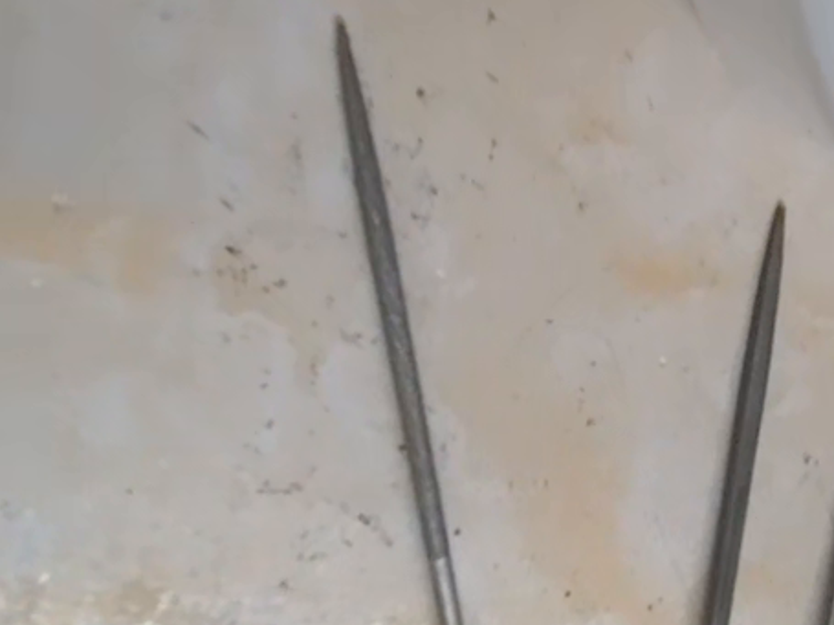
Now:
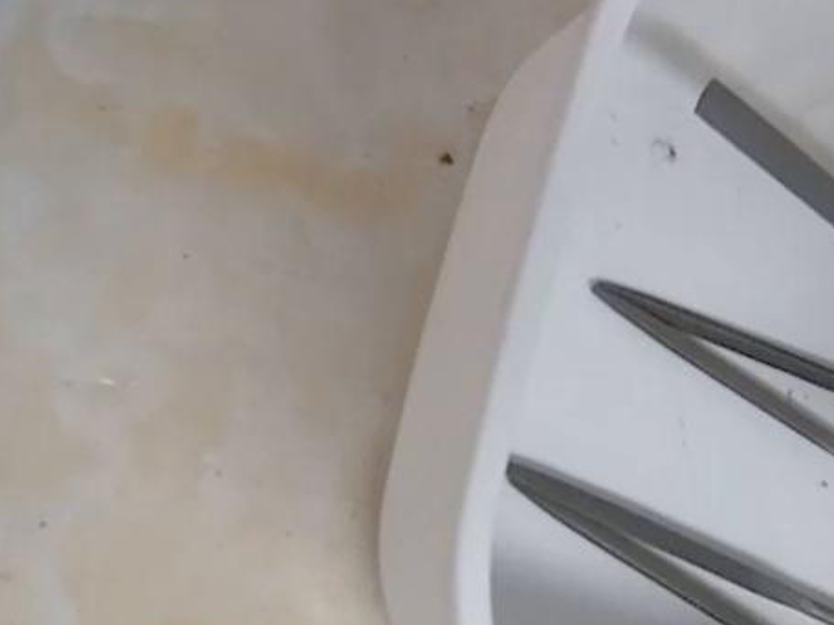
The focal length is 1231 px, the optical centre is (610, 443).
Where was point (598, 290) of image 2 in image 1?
out of view
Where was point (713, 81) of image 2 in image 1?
out of view
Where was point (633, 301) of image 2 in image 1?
out of view
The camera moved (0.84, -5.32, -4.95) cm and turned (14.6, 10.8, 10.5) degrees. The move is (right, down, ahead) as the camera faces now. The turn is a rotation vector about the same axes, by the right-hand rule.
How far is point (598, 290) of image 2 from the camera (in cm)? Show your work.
Same point in image 1: out of view, so can't triangulate
Depth ≈ 26.4 cm
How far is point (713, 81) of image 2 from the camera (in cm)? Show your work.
Same point in image 1: out of view, so can't triangulate
Depth ≈ 27.3 cm
